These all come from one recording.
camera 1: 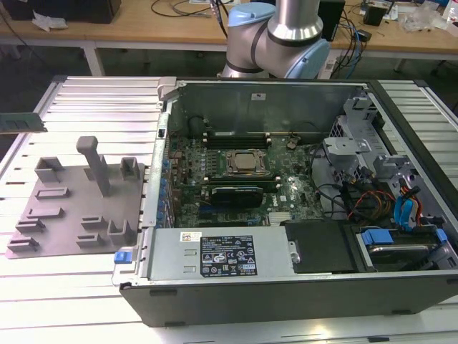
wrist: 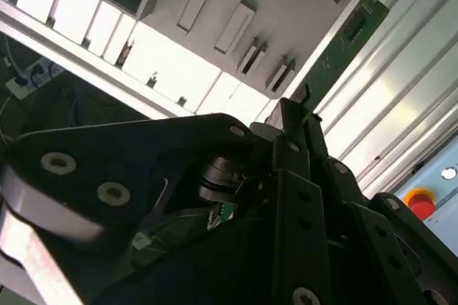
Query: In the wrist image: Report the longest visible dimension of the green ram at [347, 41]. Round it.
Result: About 0.05 metres.
